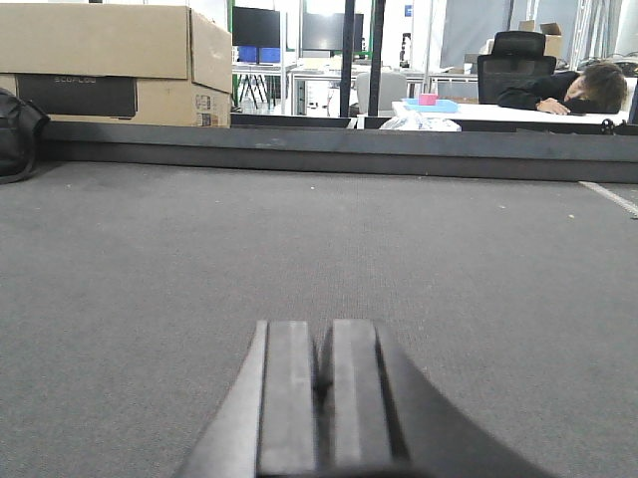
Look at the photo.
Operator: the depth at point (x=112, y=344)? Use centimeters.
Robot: around 40.7 cm
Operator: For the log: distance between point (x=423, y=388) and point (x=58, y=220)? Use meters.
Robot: around 0.699 m
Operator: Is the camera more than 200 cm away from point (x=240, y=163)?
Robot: nope
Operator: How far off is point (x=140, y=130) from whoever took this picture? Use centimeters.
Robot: around 97.8 cm
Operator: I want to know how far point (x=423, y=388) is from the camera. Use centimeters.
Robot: around 8.7 cm
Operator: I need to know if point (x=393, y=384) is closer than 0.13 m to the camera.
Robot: yep
